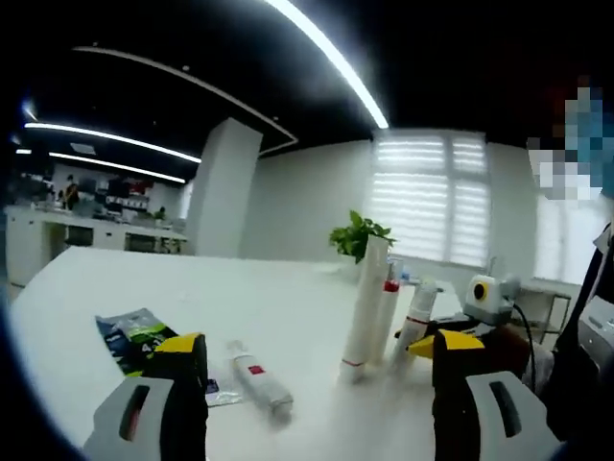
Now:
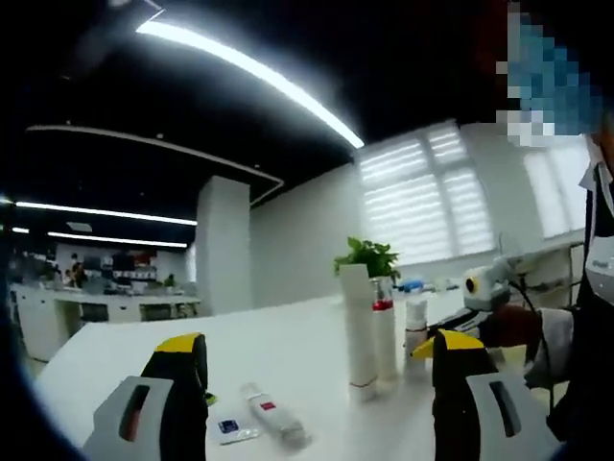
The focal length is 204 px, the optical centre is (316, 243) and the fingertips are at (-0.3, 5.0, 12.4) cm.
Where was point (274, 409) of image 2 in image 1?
[263, 375]
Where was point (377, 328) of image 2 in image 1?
[381, 310]
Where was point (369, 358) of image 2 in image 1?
[368, 338]
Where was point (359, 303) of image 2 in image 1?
[375, 281]
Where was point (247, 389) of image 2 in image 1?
[233, 347]
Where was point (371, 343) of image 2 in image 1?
[374, 323]
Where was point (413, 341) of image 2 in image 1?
[414, 332]
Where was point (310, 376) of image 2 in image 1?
[297, 343]
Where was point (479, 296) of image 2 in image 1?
[485, 306]
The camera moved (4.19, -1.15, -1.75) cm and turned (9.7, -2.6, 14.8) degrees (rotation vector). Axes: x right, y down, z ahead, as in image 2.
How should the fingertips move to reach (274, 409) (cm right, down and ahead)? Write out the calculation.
Same point in image 1: (263, 375)
Lens distortion: too large to triangulate
Depth ≈ 16.9 cm
Right of the camera ≈ -4.7 cm
Down from the camera ≈ 18.7 cm
From the fingertips = (right, down, depth) − fingertips = (-4.7, 18.7, 16.9) − (-0.3, 5.0, 12.4) = (-4.4, 13.7, 4.5) cm
Would closing now pinch that exact spot? no
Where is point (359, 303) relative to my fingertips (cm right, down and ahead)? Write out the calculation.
Same point in image 1: (375, 281)
Lens distortion: small
Without the rotation = (375, 281) rotated by (-9.7, 2.6, -14.8) degrees = (401, 300)
Parallax in x = 401 − 359 = 42 px
Pixels from centre = 401 − 316 = 85 px
Depth = (focal length × move right − pixels from centre × move ahead) / parallax = (204 × 4.19 − 85 × (-1.75)) / 42 = (854.76 − (-148.75)) / 42 = 1003.51 / 42 = 23.9 cm
Right of the camera ≈ 5.2 cm
Down from the camera ≈ 7.4 cm
From the fingertips = (right, down, depth) − fingertips = (5.2, 7.4, 23.9) − (-0.3, 5.0, 12.4) = (5.5, 2.4, 11.5) cm
Would closing now pinch that exact spot? no
